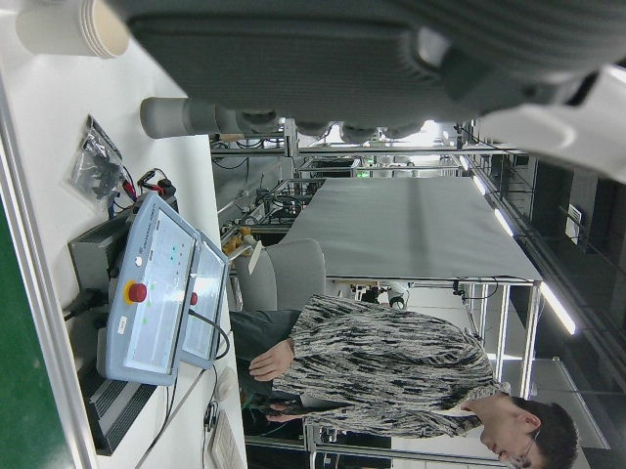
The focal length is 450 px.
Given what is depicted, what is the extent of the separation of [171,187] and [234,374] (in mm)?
686

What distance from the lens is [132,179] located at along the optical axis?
33.87 inches

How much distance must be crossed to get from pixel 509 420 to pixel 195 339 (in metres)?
0.955

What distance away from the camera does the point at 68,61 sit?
0.708 metres

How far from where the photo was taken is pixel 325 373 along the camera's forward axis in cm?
143.6

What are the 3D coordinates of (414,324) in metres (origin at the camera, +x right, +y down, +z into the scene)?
(0.329, 0.306, 1.495)

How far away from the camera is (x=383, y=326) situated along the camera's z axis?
1477 mm

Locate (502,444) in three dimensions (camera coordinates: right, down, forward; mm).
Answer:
(551, 622, 1326)

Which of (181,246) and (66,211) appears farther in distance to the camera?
(181,246)

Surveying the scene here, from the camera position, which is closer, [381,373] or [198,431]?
[198,431]

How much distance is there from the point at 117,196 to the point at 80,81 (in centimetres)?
20.0

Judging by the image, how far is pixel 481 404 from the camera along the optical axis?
1381 mm

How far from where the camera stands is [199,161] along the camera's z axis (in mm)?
1136

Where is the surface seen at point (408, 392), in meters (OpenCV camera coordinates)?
(0.292, 0.498, 1.408)

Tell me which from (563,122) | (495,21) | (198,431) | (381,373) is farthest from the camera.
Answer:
(381,373)

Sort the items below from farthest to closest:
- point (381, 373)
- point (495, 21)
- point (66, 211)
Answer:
point (381, 373) → point (66, 211) → point (495, 21)

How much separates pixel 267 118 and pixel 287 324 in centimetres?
146.7

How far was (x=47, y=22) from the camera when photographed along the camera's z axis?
0.599m

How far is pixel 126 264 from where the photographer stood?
0.700m

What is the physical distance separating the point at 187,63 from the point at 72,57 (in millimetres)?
761

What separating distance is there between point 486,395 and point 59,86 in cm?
136.2

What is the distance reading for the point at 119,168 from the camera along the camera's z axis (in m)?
0.810

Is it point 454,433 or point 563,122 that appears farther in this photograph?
point 454,433
